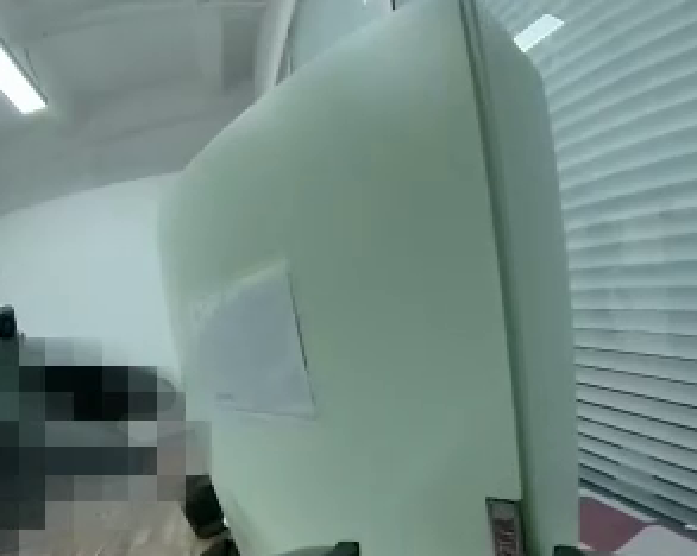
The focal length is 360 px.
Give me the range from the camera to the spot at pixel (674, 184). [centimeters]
approximately 22.6 centimeters

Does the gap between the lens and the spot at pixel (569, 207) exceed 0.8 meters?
nope

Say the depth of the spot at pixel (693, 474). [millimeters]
approximately 190 millimeters

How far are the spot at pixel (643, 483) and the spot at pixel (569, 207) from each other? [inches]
approximately 12.3 inches

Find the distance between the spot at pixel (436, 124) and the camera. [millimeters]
approximately 90 millimeters

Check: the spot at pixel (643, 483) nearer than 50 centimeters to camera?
yep

